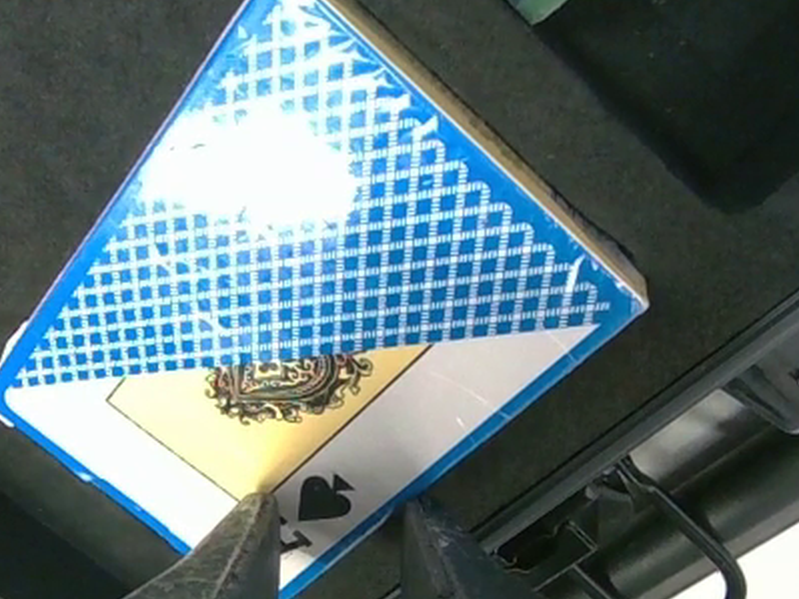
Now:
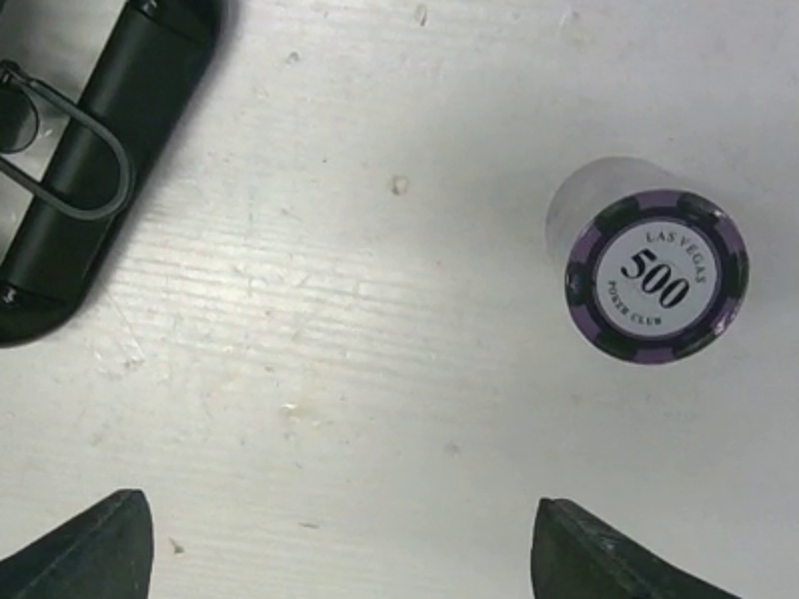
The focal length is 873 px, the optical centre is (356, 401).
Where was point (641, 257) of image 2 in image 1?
out of view
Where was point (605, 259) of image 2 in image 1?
out of view
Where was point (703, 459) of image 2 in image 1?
out of view
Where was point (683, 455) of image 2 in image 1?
out of view
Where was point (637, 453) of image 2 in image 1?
out of view
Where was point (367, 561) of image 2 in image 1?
out of view
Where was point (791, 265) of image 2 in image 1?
out of view
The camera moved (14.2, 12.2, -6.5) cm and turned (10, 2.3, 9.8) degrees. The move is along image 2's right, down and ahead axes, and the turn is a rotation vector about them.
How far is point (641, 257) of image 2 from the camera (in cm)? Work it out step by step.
Match in image 1: out of view, so can't triangulate
Depth ≈ 19.2 cm
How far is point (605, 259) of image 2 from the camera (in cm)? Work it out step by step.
Match in image 1: out of view, so can't triangulate
Depth ≈ 19.3 cm
